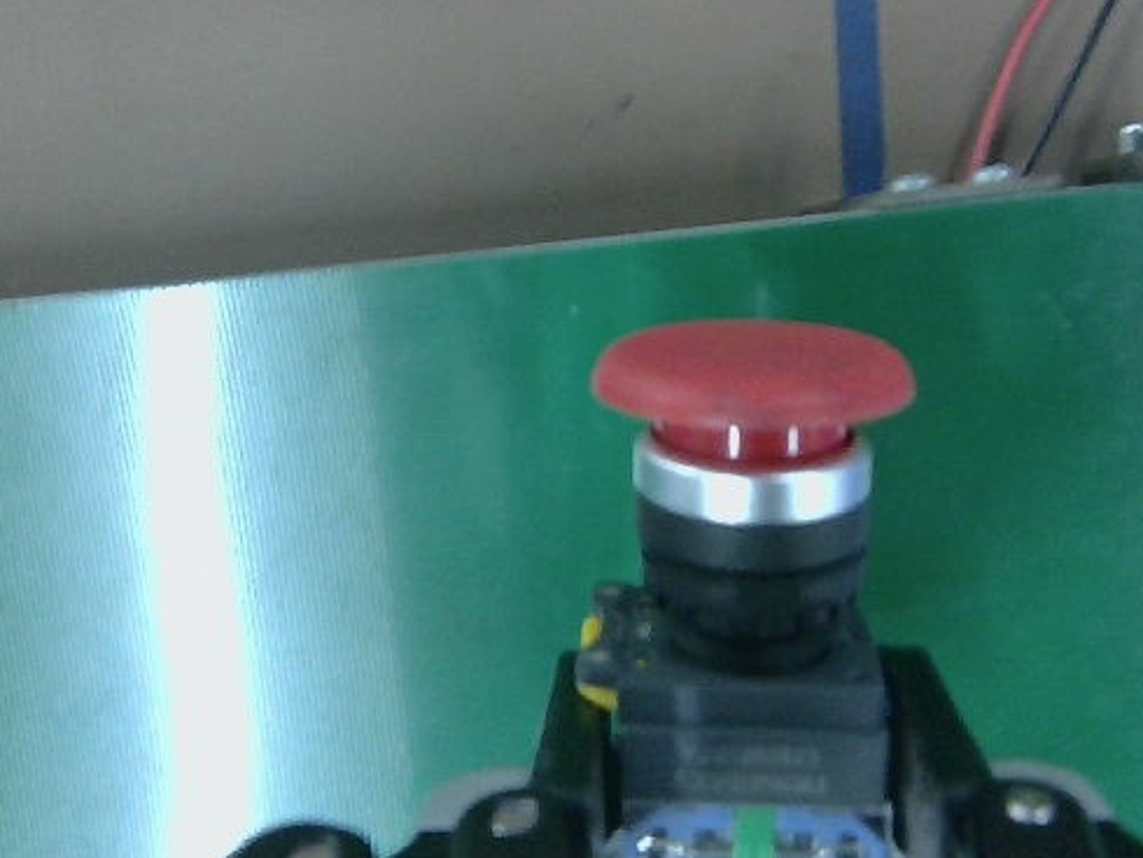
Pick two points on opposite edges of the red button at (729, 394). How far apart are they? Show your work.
Actual size ≈ 4.1 cm
Opposite edges: (598, 394), (913, 394)
Size in the image = 913 - 598 = 315 px
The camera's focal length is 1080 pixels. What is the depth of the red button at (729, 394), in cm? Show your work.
Distance = focal length × actual size / size in the image = 1080 × 4.1 / 315 = 14.1 cm
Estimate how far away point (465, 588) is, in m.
0.19
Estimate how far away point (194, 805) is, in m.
0.20
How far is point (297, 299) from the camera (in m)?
0.19
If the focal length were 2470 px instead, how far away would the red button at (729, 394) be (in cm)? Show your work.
Distance = focal length × actual size / size in the image = 2470 × 4.1 / 315 = 32.1 cm
